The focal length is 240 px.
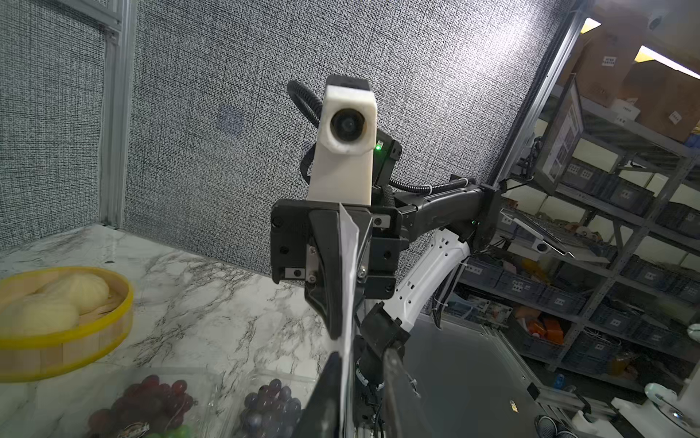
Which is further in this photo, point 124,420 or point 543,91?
point 543,91

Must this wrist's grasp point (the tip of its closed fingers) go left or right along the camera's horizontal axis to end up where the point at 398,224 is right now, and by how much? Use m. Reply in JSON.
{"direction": "right", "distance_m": 0.034}

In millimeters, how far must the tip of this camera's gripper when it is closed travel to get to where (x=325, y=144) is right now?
119

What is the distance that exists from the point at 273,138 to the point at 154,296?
42.7 centimetres

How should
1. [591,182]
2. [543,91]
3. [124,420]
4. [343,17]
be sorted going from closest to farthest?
[124,420] < [343,17] < [543,91] < [591,182]

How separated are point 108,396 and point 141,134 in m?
0.577

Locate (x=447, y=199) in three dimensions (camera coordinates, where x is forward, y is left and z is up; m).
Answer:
(0.386, -0.141, 0.035)

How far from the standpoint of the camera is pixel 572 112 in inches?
22.69

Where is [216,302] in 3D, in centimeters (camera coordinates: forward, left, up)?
(53.4, 31.1, -16.3)

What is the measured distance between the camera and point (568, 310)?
6.613ft

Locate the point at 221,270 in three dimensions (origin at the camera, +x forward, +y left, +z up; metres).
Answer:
(0.635, 0.355, -0.116)

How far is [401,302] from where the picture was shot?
447mm

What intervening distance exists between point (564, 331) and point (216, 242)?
2697 millimetres

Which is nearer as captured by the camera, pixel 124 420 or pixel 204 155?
pixel 124 420

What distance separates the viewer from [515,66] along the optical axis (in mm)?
622

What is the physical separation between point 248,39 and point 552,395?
1.119 metres

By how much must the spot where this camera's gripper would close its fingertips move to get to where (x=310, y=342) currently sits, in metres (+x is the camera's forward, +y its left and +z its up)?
(0.433, 0.103, -0.192)

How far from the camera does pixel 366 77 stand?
615 millimetres

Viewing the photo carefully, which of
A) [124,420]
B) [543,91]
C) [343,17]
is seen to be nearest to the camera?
[124,420]

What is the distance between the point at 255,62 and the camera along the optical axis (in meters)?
0.598

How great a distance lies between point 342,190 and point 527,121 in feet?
2.225

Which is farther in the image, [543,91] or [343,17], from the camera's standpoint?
[543,91]

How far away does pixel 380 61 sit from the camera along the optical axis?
60.6cm

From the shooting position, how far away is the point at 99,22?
1.695 feet

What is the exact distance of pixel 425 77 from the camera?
0.620 m

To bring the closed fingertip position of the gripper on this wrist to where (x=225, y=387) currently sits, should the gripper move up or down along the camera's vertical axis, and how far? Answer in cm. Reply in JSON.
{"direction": "down", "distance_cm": 19.4}

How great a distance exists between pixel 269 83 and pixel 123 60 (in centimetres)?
32.9
